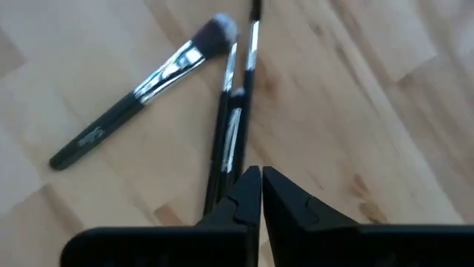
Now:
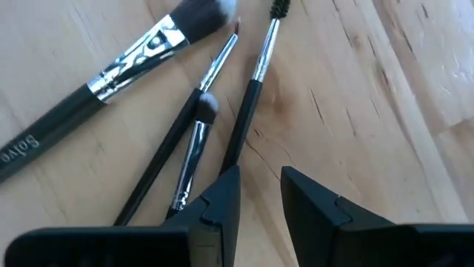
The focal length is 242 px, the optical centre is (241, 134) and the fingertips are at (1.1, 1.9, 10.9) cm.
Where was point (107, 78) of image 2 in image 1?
[146, 87]
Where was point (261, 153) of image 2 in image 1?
[260, 122]
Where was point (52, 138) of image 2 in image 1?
[112, 129]
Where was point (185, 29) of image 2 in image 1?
[202, 51]
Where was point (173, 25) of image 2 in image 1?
[193, 48]
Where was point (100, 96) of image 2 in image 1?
[141, 100]
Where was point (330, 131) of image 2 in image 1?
[308, 99]
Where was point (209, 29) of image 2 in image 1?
[219, 51]
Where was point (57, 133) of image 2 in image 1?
[115, 125]
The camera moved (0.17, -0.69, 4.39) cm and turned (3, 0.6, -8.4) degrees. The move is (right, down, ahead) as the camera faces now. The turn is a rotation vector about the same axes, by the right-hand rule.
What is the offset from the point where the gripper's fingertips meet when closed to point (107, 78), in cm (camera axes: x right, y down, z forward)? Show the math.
In image 1: (146, 87)
Lens distortion: small
Corrected for the turn = (146, 87) rotated by (-3, -0.6, 8.4) degrees = (151, 86)
Disparity in x = 151 − 107 = 44 px
Pixels from centre = 151 − 241 = -90 px
Depth = (focal length × move right − pixels from centre × move ahead) / disparity = (242 × 0.17 − (-90) × 4.39) / 44 = (41.14 − (-395.1)) / 44 = 436.24 / 44 = 9.9 cm
Right of the camera = (x − centre x) × depth / focal length = (107 − 241) × 9.9 / 242 = -5.5 cm
Down from the camera = (y − centre y) × depth / focal length = (78 − 134) × 9.9 / 242 = -2.3 cm
Offset = (right, down, depth) − fingertips = (-5.5, -2.3, 9.9) − (1.1, 1.9, 10.9) = (-6.6, -4.2, -1.0) cm
Would the fingertips close on that exact spot? no
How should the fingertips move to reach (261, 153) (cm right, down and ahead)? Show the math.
In image 1: (260, 122)
Lens distortion: small
Corrected for the turn = (260, 122) rotated by (-3, -0.6, 8.4) degrees = (258, 137)
Disparity in y = 137 − 153 = -16 px
Pixels from centre = 137 − 134 = 3 px
Depth = (focal length × move down − pixels from centre × move ahead) / disparity = (242 × (-0.69) − 3 × 4.39) / (-16) = (-166.98 − 13.17) / (-16) = -180.15 / (-16) = 11.3 cm
Right of the camera = (x − centre x) × depth / focal length = (261 − 241) × 11.3 / 242 = 0.9 cm
Down from the camera = (y − centre y) × depth / focal length = (153 − 134) × 11.3 / 242 = 0.9 cm
Offset = (right, down, depth) − fingertips = (0.9, 0.9, 11.3) − (1.1, 1.9, 10.9) = (-0.2, -1.0, 0.4) cm
Would the fingertips close on that exact spot? maybe
